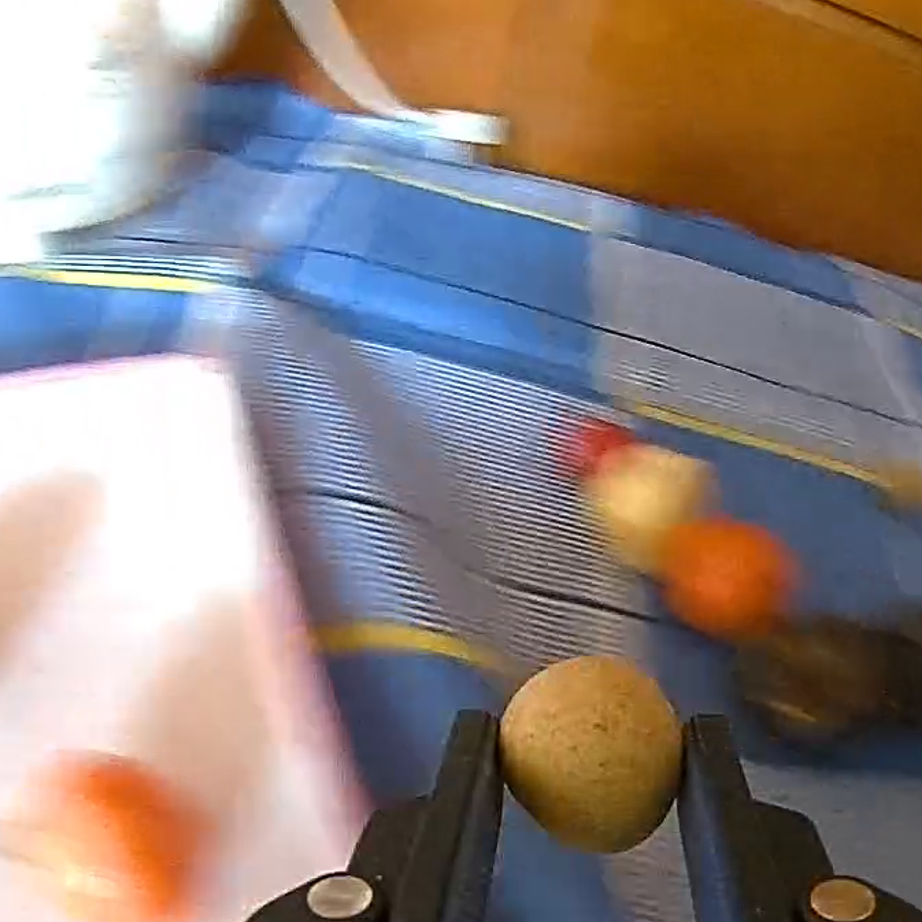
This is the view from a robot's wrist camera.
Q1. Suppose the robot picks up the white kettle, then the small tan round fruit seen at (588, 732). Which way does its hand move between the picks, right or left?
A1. right

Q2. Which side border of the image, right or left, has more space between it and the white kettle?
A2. right

